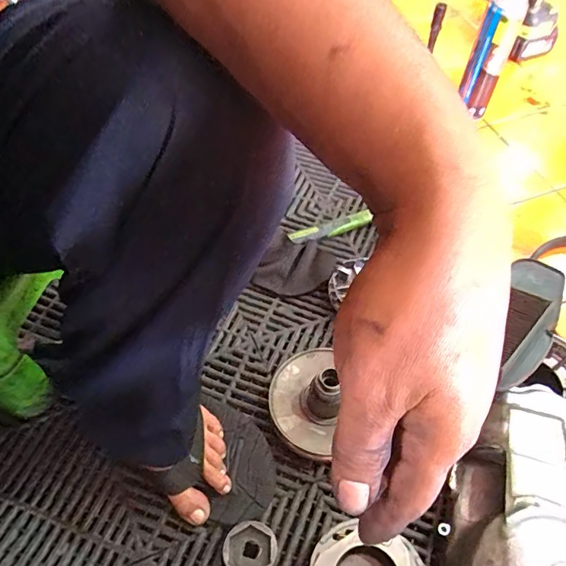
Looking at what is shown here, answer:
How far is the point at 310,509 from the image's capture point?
1.584 ft

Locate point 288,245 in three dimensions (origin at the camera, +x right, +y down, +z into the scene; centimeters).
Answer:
(1.1, -5.0, 67.6)

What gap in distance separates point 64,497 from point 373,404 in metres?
0.48

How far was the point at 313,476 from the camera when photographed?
0.50m

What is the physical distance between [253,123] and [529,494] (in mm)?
425

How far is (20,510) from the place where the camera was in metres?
0.49

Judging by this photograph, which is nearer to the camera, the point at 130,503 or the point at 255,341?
the point at 130,503

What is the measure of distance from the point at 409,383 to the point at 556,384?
1.652 ft

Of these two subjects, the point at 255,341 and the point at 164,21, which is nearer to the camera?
the point at 164,21

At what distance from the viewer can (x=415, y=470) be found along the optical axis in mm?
170

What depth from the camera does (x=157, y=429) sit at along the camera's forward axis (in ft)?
1.48

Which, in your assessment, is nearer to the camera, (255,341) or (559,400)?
(559,400)

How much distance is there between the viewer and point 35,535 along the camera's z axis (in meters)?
0.47

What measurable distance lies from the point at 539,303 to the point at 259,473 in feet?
1.27

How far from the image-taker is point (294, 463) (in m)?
0.51

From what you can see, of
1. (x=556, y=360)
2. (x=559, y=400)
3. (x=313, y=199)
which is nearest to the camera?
(x=559, y=400)

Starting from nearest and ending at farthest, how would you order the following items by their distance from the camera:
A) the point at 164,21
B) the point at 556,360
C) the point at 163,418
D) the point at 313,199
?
the point at 164,21, the point at 163,418, the point at 556,360, the point at 313,199

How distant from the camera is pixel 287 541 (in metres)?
0.47

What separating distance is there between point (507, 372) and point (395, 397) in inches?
15.33

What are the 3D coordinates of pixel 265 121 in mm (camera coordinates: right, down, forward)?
(-8, -77, 235)

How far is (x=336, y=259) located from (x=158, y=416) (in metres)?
0.37

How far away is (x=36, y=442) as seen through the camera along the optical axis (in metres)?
0.54

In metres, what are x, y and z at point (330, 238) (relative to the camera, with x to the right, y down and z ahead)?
(0.076, -0.063, 0.714)
